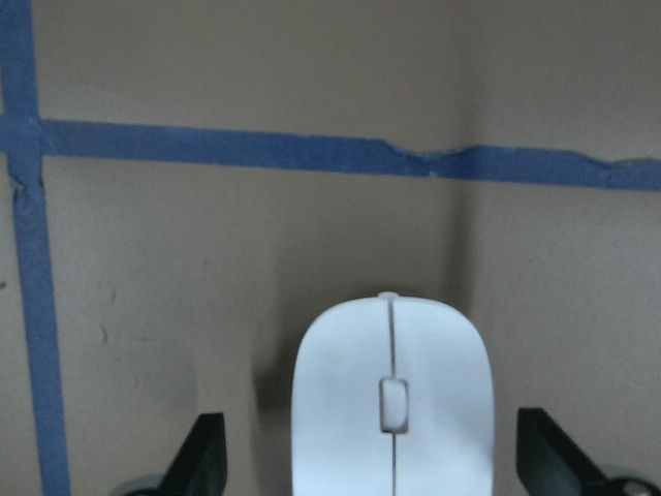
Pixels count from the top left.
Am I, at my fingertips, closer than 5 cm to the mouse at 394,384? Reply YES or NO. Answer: YES
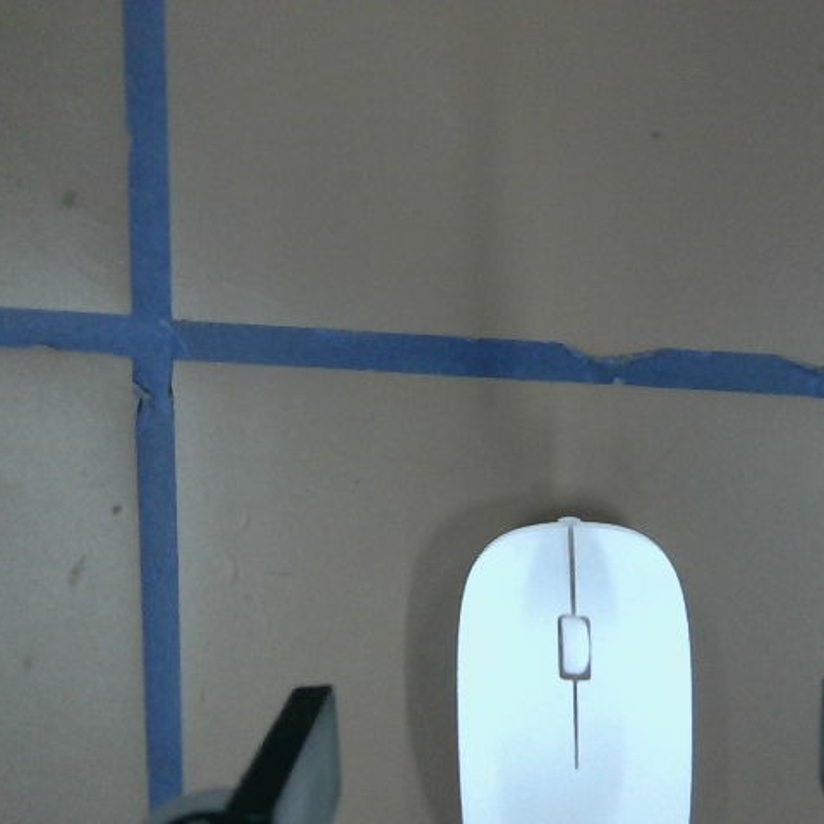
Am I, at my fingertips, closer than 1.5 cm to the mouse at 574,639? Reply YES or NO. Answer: NO
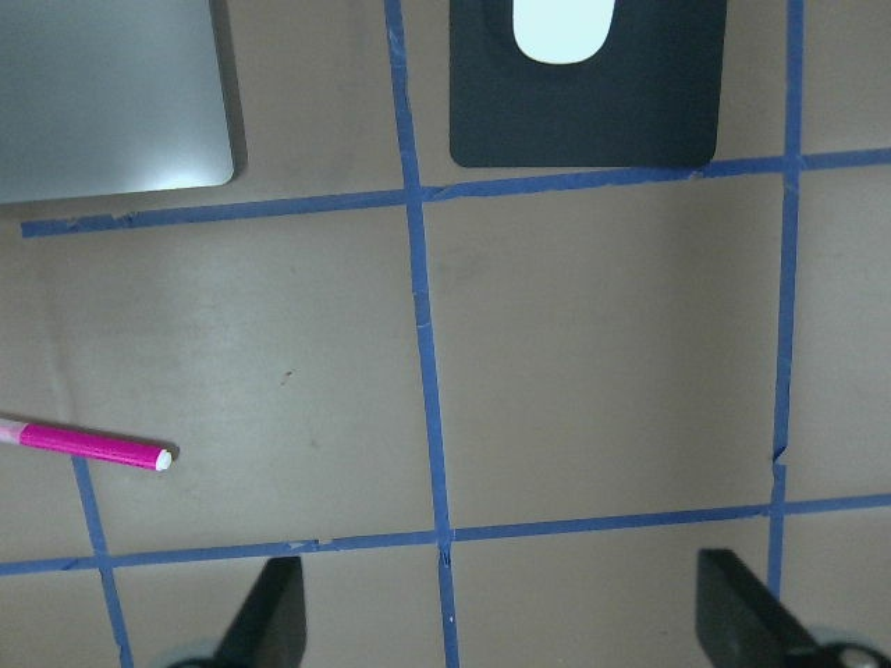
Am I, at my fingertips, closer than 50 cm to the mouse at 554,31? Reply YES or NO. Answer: YES
